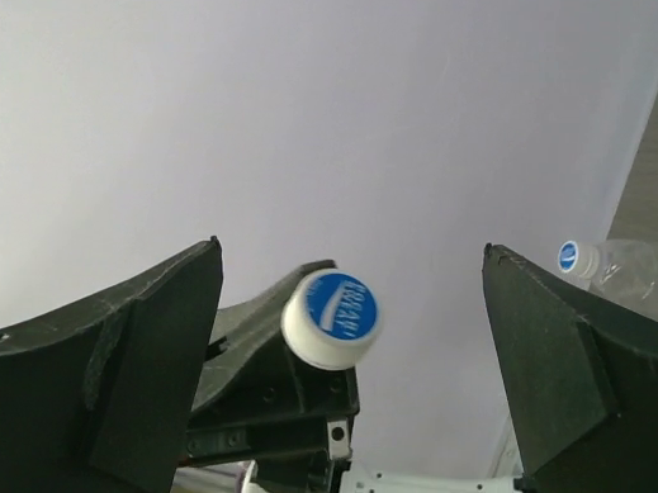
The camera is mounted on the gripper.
<question>Is the cap at (332,317) less than 1 centimeter from the gripper's fingertips? Yes or no?</question>
<answer>No</answer>
